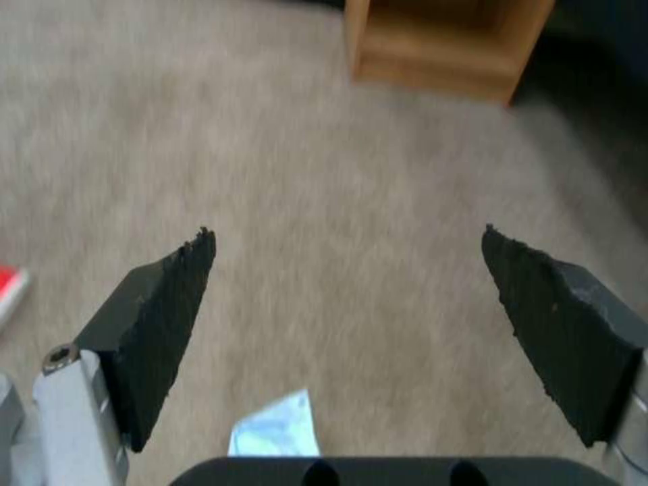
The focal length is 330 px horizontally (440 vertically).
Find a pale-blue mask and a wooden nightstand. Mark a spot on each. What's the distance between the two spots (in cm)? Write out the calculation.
Pale-blue mask: at (277, 428), depth ≈ 35.4 cm
Wooden nightstand: at (439, 41), depth ≈ 78.5 cm
Difference across the image ≈ 60.6 cm
Depth difference = 78.5 - 35.4 = 43.1 cm
Straight-line distance = √(difference across the image² + depth difference²) = √(60.6² + 43.1²) = 74.4 cm
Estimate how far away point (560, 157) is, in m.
0.729
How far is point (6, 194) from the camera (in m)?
0.466
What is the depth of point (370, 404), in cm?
38.8
